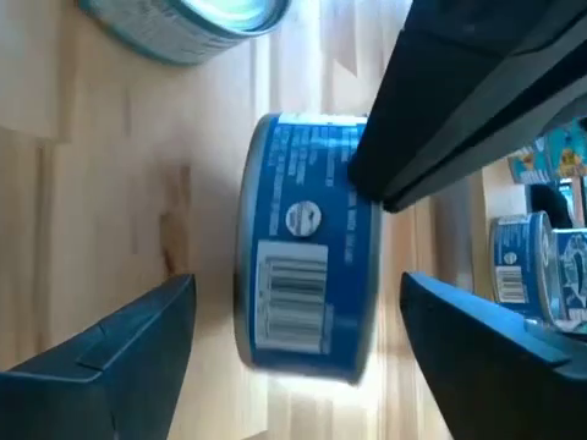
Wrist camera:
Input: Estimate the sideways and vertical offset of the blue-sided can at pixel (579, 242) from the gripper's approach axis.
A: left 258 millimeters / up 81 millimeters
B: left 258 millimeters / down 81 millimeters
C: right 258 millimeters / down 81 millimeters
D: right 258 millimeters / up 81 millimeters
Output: C: right 258 millimeters / down 81 millimeters
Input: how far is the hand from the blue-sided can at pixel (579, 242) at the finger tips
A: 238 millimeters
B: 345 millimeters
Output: B: 345 millimeters
